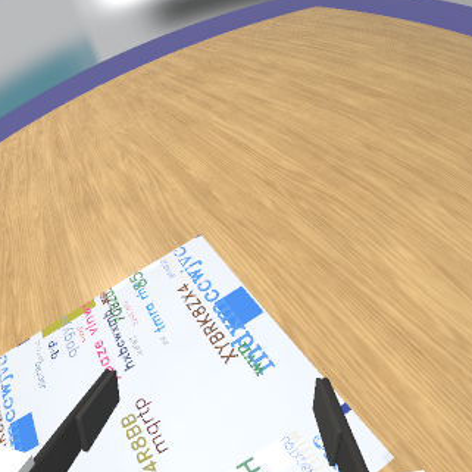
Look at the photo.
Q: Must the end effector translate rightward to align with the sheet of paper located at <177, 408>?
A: No
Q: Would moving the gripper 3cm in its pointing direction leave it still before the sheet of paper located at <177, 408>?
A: Yes
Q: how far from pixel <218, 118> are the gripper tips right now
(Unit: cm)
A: 36.8cm
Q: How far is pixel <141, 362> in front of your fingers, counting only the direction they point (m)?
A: 0.090m
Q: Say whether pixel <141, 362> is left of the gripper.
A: Yes
